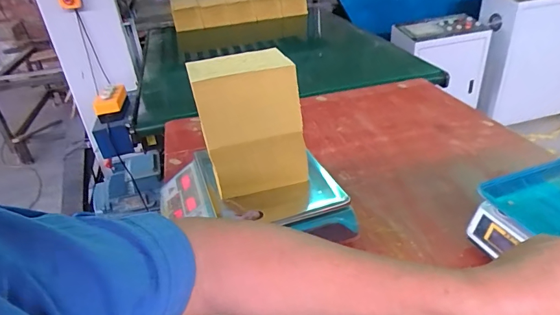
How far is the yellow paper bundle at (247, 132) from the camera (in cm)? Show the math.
Edge pixels: (238, 53), (266, 191)
Real size ≈ 24.6 cm
Apparent size = √((266 - 238)² + (191 - 53)²) = 141 px
Focal length ≈ 390 px
Depth = focal length · real size / apparent size = 390 · 24.6 / 141 = 68.0 cm
